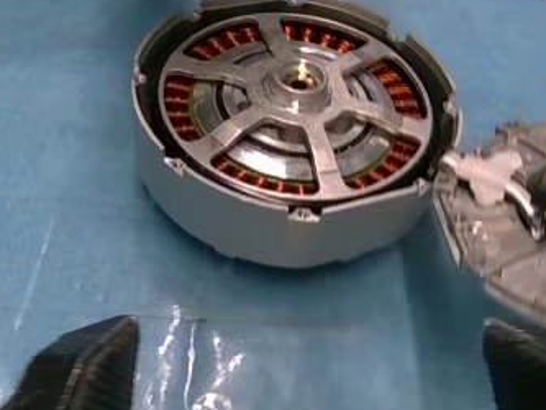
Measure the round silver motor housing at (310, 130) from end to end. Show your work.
True span ≈ 8.9 cm
Edge pixels: (143, 130), (459, 130)
Span in pixels = 459 − 143 = 316 px
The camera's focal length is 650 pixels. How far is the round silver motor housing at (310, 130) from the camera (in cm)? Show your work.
Distance = focal length × true span / span in pixels = 650 × 8.9 / 316 = 18.3 cm
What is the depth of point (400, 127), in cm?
18.1
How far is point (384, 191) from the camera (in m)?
0.17
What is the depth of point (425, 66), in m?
0.20
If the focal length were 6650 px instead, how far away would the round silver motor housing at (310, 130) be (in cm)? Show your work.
Distance = focal length × true span / span in pixels = 6650 × 8.9 / 316 = 187.3 cm
